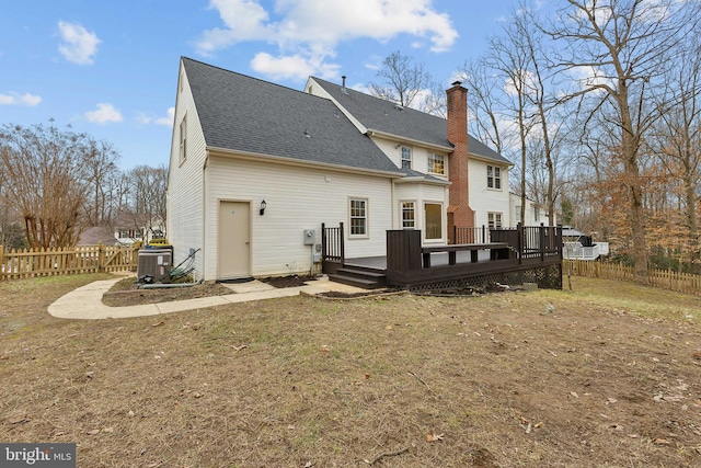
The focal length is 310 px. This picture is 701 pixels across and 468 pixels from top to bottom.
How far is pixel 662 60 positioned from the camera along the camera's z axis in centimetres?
1265

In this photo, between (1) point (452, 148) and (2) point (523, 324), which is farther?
(1) point (452, 148)

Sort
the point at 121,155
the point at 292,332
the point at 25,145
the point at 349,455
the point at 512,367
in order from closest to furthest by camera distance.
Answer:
the point at 349,455, the point at 512,367, the point at 292,332, the point at 25,145, the point at 121,155

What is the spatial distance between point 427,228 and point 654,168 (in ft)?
46.4

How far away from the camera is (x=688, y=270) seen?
55.2 ft

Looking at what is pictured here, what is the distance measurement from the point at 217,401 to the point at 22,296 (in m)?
7.99

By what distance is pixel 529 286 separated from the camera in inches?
410

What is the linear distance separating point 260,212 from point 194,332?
507 cm

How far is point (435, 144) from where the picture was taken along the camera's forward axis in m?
15.4

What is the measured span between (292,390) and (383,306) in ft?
10.9

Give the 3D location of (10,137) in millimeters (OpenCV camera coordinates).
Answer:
(-15177, -4301, 13758)

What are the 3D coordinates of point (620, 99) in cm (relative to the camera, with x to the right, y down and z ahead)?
(1297, -647, 1480)

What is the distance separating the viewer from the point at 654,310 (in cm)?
721

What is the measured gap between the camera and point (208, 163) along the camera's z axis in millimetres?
8297

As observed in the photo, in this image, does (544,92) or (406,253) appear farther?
(544,92)

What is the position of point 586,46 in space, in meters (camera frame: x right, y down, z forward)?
(10.88, -8.63, 14.21)

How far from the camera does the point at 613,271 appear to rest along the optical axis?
16.0 metres

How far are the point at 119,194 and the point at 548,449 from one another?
41.6m

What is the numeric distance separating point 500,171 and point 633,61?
293 inches

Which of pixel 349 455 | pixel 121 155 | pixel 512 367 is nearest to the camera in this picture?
pixel 349 455

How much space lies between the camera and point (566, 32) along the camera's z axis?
1423 cm

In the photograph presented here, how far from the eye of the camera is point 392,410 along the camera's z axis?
245 centimetres

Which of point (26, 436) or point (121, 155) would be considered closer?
point (26, 436)
